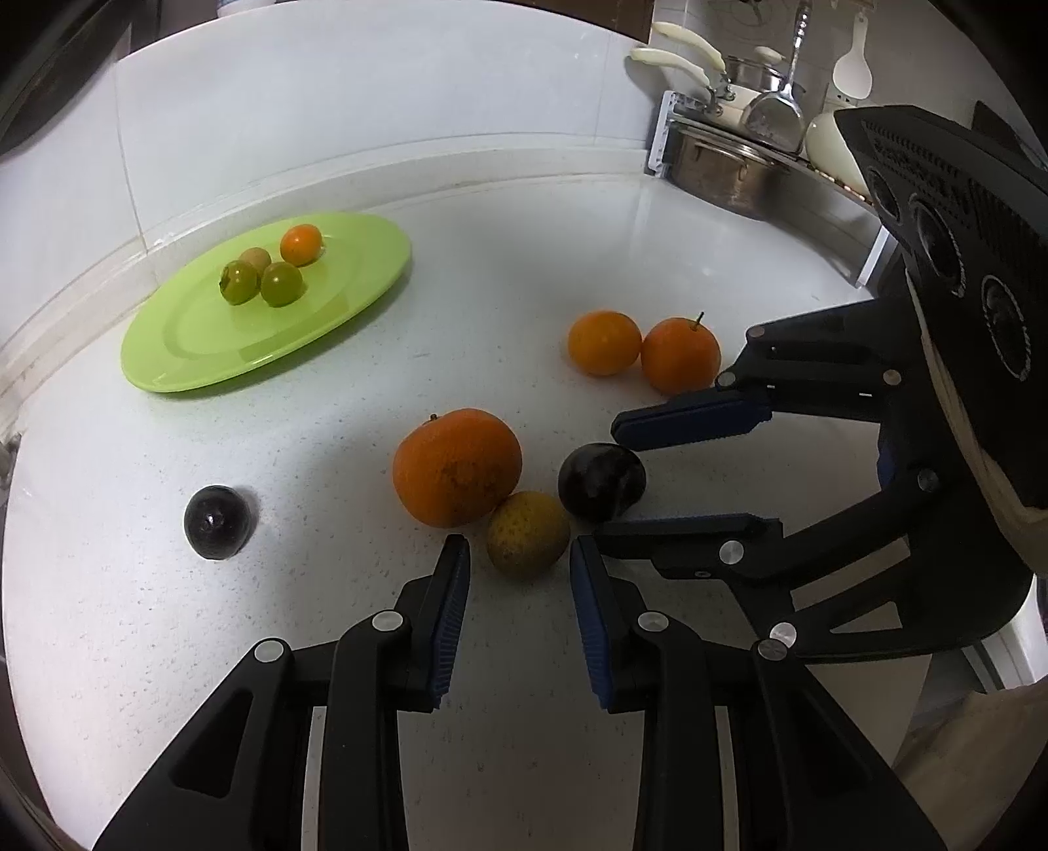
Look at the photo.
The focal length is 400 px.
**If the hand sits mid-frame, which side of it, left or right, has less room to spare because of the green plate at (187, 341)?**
Left

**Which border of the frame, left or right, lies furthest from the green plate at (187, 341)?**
Right

